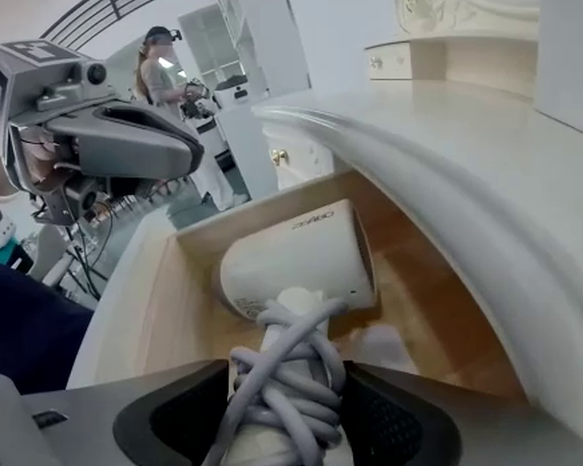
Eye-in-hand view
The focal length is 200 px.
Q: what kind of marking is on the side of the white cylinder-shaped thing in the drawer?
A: dark printed lettering
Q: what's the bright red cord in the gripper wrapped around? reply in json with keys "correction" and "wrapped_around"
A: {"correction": "the cord is grey, not bright red", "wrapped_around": "the handle of the white appliance"}
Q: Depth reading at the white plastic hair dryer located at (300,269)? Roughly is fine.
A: The white plastic hair dryer located at (300,269) is at a depth of 0.10 m.
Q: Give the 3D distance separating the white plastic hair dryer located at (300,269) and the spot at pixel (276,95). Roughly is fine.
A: The white plastic hair dryer located at (300,269) and the spot at pixel (276,95) are 1.32 m apart.
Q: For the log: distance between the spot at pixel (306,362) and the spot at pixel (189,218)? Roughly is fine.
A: The distance from the spot at pixel (306,362) to the spot at pixel (189,218) is 2.39 m.
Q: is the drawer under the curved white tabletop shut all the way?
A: no, it's open
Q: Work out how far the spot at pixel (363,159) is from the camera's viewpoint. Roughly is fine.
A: The depth of the spot at pixel (363,159) is 0.10 m.
